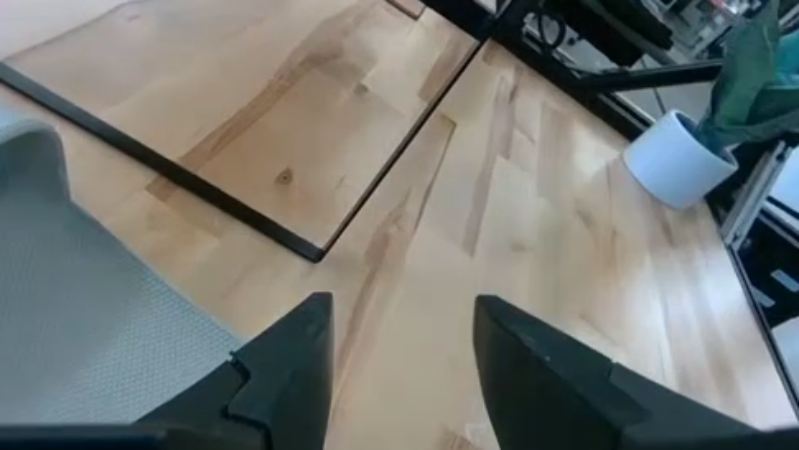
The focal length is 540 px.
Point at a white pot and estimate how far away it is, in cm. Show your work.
Location: (672, 165)
Edge pixels: (650, 129), (706, 194)
Apparent size = √((706 − 650)² + (194 − 129)²) = 86 px
True size ≈ 9.4 cm
Depth = focal length × true size ÷ apparent size = 540 × 9.4 ÷ 86 = 59.0 cm
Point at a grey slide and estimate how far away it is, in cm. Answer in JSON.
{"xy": [7, 323], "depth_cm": 16.3}
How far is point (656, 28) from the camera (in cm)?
85.2
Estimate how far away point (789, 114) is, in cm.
56.9
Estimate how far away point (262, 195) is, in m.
0.27
